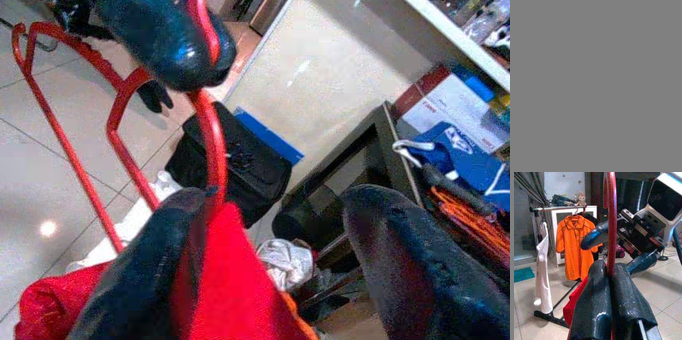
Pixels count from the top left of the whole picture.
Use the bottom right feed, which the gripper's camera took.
From where the picture was taken, the orange shirt seen at <575, 242> is about 1.350 m away.
In the depth comparison of the white garment seen at <542, 270> and the point at <664, 228>, the closer one is the point at <664, 228>.
From where the picture was taken, the hook seen at <612, 224> is about 0.069 m away.
The point at <569, 255> appears at a camera distance of 1.348 m.
The depth of the point at <570, 296> is 0.171 m.
